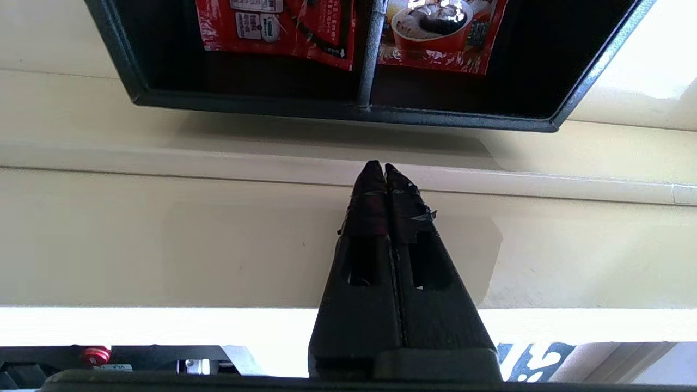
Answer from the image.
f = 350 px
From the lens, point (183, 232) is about 15.1 cm away.
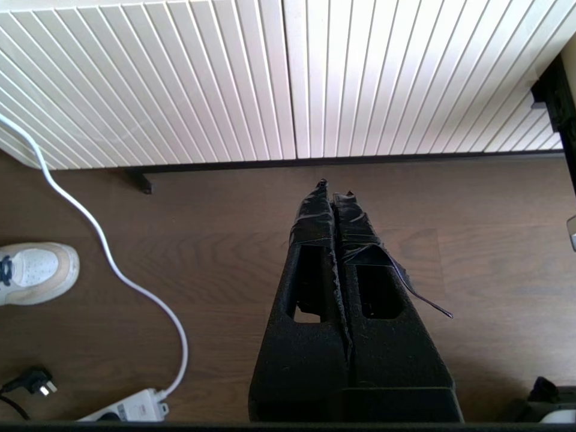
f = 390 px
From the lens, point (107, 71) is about 45.6 cm away.
